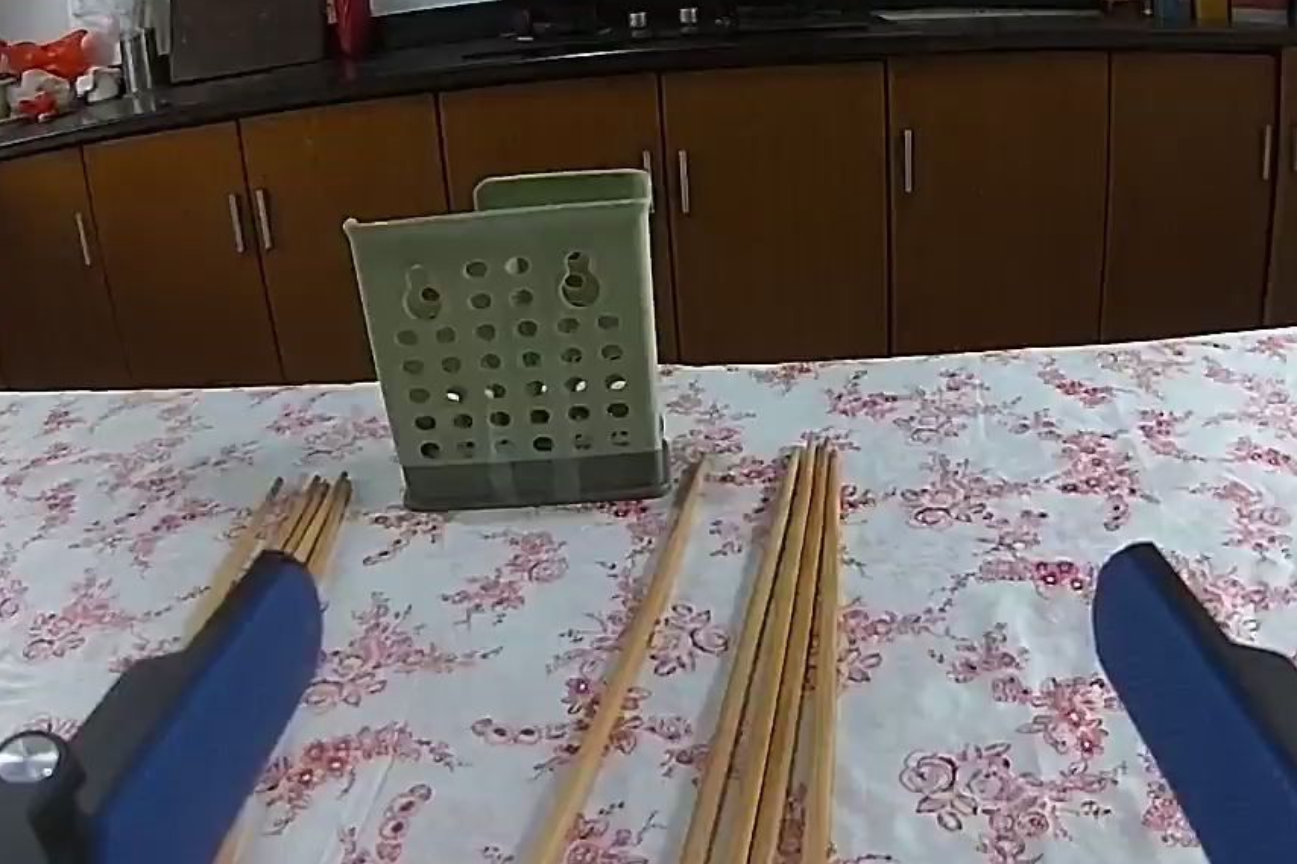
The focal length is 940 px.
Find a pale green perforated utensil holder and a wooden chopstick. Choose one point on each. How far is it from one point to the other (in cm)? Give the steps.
Pale green perforated utensil holder: pixel (508, 315), depth ≈ 39.2 cm
Wooden chopstick: pixel (542, 863), depth ≈ 22.5 cm
Offset in the image plane ≈ 15.7 cm
Depth offset = 39.2 − 22.5 = 16.7 cm
Distance = √(offset in the image plane² + depth offset²) = √(15.7² + 16.7²) = 22.9 cm
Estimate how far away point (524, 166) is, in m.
1.53
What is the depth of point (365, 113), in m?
1.49
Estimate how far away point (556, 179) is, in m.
0.43
